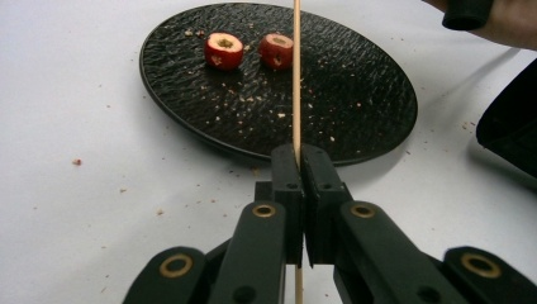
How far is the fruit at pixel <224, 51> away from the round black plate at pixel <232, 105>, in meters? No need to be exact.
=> 0.05 m
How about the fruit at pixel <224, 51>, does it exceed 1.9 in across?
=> nope
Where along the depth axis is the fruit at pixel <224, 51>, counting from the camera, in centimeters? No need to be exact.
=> 20 cm
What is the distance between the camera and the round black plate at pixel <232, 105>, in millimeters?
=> 184 mm
